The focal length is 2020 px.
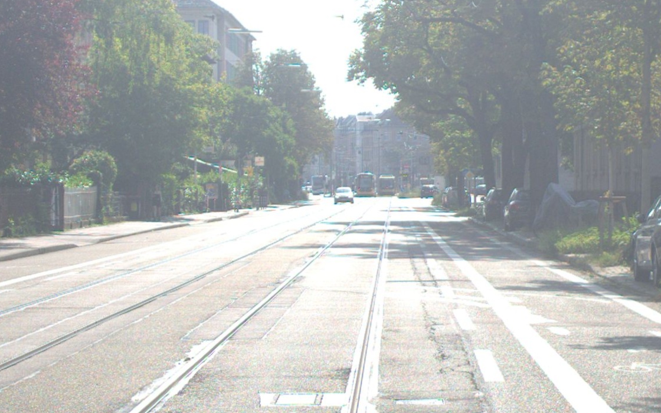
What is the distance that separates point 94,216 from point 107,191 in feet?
12.2

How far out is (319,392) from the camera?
1603 centimetres

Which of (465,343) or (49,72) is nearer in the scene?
(465,343)

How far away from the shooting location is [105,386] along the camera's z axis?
16.6 m

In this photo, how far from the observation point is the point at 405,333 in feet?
74.5

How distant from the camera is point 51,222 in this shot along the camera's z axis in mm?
64588

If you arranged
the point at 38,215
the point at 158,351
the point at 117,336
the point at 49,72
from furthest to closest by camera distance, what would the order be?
the point at 38,215
the point at 49,72
the point at 117,336
the point at 158,351

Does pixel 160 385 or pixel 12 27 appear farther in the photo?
pixel 12 27

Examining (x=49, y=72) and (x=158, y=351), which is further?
(x=49, y=72)

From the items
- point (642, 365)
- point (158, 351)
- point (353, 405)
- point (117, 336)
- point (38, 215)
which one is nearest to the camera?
point (353, 405)

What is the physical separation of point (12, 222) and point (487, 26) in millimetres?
15846

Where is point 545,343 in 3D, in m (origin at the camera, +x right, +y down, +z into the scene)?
(2.27, 1.44, 21.30)

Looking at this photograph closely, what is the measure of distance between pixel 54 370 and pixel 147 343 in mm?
3162

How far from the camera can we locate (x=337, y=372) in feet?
58.0

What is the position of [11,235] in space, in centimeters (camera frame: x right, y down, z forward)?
(-919, 82, 5853)

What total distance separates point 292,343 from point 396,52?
193ft

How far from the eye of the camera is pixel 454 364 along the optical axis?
18.8 metres

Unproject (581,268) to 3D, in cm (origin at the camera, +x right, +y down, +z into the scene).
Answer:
(517, 126, 4149)

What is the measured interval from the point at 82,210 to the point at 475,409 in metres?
58.4

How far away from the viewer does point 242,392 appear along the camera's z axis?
16241 millimetres

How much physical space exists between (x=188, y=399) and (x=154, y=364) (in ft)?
9.89

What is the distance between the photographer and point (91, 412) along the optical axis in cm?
1470

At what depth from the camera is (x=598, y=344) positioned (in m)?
21.4
